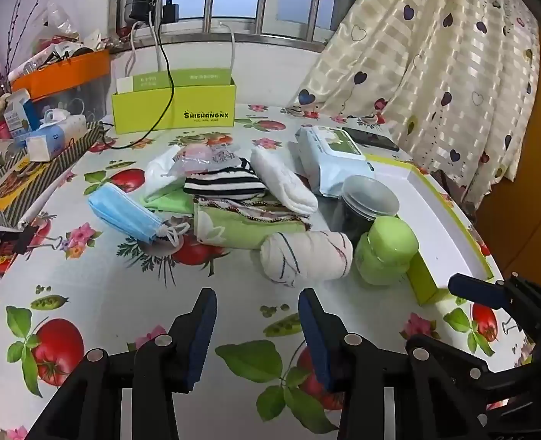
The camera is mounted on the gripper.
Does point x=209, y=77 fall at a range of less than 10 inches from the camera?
No.
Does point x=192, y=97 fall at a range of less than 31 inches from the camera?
Yes.
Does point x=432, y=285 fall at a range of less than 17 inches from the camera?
Yes.
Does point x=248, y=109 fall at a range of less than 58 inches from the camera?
Yes.
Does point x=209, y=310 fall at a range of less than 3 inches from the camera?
No.
